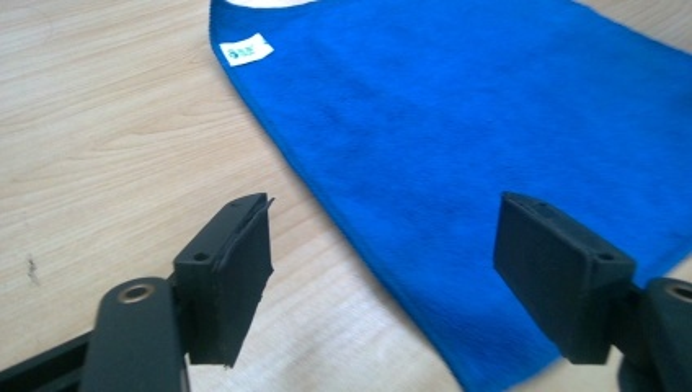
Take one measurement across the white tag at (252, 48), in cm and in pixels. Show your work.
Real span ≈ 3.1 cm
Edge pixels: (226, 55), (267, 45)
Apparent span = √((267 - 226)² + (55 - 45)²) = 42 px
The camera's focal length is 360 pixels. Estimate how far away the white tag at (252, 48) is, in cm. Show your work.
Distance = focal length × real span / apparent span = 360 × 3.1 / 42 = 26.6 cm
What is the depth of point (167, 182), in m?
0.190
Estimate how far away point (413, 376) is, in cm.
13.6
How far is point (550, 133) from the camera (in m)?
0.214
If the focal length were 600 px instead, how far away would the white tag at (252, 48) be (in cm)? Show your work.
Distance = focal length × real span / apparent span = 600 × 3.1 / 42 = 44.3 cm
